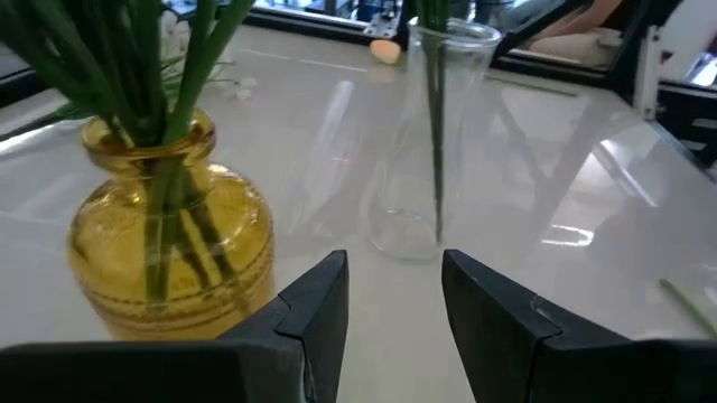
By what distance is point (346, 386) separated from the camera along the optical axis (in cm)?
18.2

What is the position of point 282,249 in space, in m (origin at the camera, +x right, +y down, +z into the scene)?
(-0.054, 0.030, 0.250)

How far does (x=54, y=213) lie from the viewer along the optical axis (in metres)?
0.25

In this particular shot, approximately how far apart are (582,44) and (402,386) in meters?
0.70

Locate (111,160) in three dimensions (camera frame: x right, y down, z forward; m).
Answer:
(-0.061, -0.011, 0.088)

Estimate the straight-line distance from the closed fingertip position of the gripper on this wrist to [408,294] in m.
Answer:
0.13

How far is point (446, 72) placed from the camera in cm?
17.9

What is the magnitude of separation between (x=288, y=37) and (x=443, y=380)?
2.086 ft

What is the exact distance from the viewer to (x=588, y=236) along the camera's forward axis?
0.30 m

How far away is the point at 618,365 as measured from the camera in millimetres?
42

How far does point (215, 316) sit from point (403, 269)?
15.1 cm

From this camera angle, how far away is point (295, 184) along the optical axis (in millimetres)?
310

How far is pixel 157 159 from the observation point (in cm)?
9.4

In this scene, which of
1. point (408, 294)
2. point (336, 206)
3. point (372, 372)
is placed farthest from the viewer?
point (336, 206)

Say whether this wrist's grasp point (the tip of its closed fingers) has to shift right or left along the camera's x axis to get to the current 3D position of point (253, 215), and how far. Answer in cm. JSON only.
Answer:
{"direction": "left", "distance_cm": 4.7}

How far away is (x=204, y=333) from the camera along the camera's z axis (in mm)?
121

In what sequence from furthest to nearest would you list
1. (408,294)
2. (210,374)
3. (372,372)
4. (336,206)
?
1. (336,206)
2. (408,294)
3. (372,372)
4. (210,374)

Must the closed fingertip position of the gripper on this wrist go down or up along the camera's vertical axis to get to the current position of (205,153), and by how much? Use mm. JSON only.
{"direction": "up", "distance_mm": 34}

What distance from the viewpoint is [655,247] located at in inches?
11.58

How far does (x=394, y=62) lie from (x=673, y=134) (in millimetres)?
488

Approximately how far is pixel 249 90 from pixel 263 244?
1.237 ft

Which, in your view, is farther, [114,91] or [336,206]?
[336,206]

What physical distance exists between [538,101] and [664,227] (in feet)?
0.89

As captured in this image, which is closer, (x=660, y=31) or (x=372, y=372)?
(x=372, y=372)

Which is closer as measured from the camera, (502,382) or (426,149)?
(502,382)

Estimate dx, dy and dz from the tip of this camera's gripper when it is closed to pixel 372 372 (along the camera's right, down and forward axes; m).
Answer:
(-0.005, 0.068, 0.080)

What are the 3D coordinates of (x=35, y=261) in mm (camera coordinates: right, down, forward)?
(-198, 34, 217)
